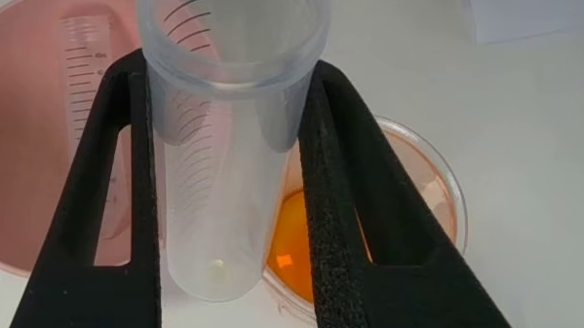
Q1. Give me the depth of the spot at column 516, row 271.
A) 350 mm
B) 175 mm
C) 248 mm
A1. A

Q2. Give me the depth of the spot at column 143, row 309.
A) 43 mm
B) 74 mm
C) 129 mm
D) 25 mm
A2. B

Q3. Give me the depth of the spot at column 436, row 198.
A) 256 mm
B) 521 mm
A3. A

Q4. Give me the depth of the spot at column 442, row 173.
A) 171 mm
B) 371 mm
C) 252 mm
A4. C

